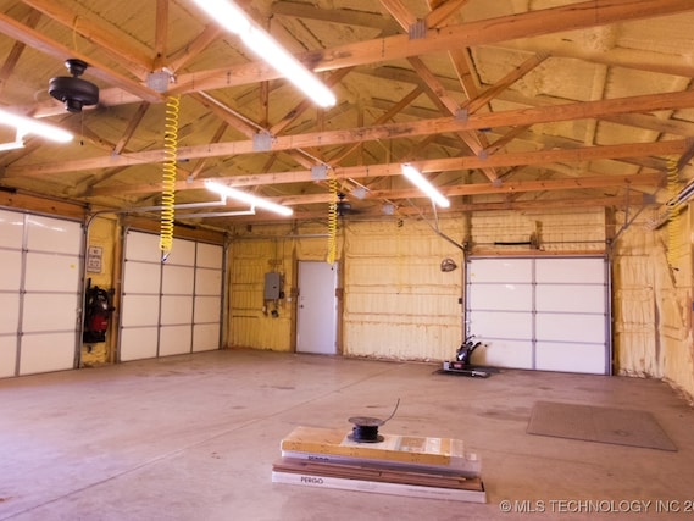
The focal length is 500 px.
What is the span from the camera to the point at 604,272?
10.9 m

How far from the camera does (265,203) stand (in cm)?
970

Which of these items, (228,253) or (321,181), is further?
(228,253)

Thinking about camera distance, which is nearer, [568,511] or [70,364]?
[568,511]

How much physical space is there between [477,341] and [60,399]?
856 cm

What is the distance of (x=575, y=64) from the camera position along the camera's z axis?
516cm

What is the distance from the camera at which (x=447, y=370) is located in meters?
10.5

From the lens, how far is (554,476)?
171 inches

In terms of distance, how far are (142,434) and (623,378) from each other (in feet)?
30.2

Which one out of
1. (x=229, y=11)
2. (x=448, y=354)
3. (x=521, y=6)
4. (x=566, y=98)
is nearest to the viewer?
(x=229, y=11)

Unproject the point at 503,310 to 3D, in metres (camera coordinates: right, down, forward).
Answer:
(3.58, 1.15, 11.61)

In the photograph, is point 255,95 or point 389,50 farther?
point 255,95

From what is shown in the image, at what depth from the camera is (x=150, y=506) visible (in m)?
3.49

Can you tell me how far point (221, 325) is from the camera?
46.8ft

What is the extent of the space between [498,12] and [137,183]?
26.5 feet

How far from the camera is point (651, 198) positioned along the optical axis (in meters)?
9.53

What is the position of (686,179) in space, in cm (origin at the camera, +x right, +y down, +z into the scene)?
(506, -120, 763)

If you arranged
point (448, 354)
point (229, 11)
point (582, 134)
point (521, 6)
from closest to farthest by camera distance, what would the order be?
1. point (229, 11)
2. point (521, 6)
3. point (582, 134)
4. point (448, 354)

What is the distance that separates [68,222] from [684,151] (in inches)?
409

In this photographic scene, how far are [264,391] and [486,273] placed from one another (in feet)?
20.5

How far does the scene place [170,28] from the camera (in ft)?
21.7

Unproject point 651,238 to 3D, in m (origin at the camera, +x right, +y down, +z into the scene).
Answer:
(6.32, -0.46, 10.58)

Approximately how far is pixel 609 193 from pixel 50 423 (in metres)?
10.9
